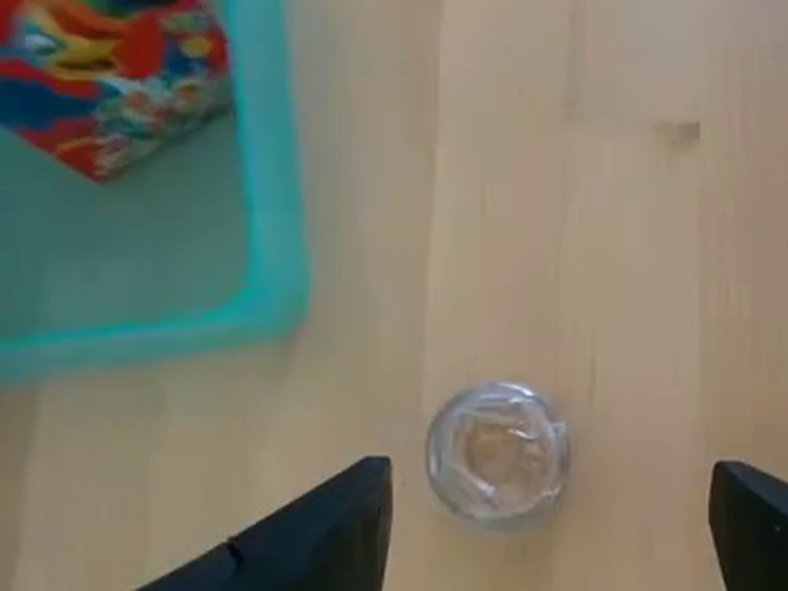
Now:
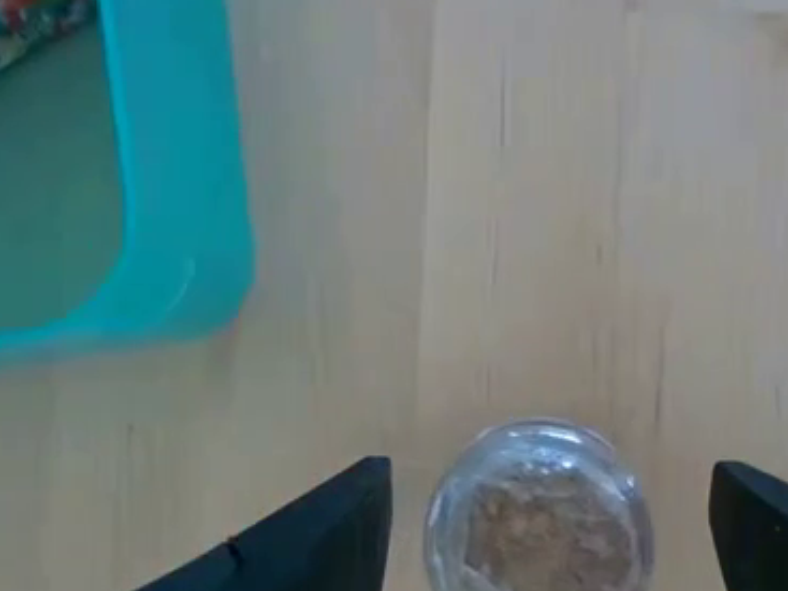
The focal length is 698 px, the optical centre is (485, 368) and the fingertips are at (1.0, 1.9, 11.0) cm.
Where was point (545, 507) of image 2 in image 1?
[502, 427]
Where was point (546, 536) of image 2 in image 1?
[503, 444]
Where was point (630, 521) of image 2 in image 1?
[555, 442]
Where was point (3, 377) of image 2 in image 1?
[135, 368]
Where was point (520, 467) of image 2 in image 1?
[487, 403]
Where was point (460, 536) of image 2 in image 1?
[448, 445]
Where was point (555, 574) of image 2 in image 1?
[508, 466]
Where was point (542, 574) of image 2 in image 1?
[500, 466]
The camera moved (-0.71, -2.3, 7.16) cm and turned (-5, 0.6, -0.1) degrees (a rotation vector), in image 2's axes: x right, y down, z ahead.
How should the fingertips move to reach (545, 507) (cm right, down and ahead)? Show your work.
Same point in image 1: (502, 427)
Lens distortion: small
With the camera's turn undone = (502, 427) rotated by (5, -0.6, 0.1) degrees = (495, 366)
Shift in y = 366 - 507 = -141 px
Pixels from centre = 366 - 368 = -2 px
Depth = (focal length * move down - pixels from centre * move ahead) / shift = (698 * (-2.3) - (-2) * 7.16) / (-141) = (-1605.4 - (-14.32)) / (-141) = -1591.08 / (-141) = 11.3 cm
Right of the camera = (x - centre x) * depth / focal length = (545 - 485) * 11.3 / 698 = 1.0 cm
Down from the camera = (y - centre y) * depth / focal length = (507 - 368) * 11.3 / 698 = 2.3 cm
From the fingertips = (right, down, depth) - fingertips = (1.0, 2.3, 11.3) - (1.0, 1.9, 11.0) = (0.0, 0.4, 0.3) cm
If I closed now, would that point be between the fingertips? yes
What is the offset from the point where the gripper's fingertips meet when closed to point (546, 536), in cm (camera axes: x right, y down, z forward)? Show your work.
Same point in image 1: (503, 444)
Lens distortion: small
With the camera's turn undone = (503, 444) rotated by (5, -0.6, 0.1) degrees = (496, 383)
Shift in y = 383 - 536 = -153 px
Pixels from centre = 383 - 368 = 15 px
Depth = (focal length * move down - pixels from centre * move ahead) / shift = (698 * (-2.3) - 15 * 7.16) / (-153) = (-1605.4 - 107.4) / (-153) = -1712.8 / (-153) = 11.2 cm
Right of the camera = (x - centre x) * depth / focal length = (546 - 485) * 11.2 / 698 = 1.0 cm
Down from the camera = (y - centre y) * depth / focal length = (536 - 368) * 11.2 / 698 = 2.7 cm
From the fingertips = (right, down, depth) - fingertips = (1.0, 2.7, 11.2) - (1.0, 1.9, 11.0) = (0.0, 0.8, 0.2) cm
If I closed now, would that point be between the fingertips? yes
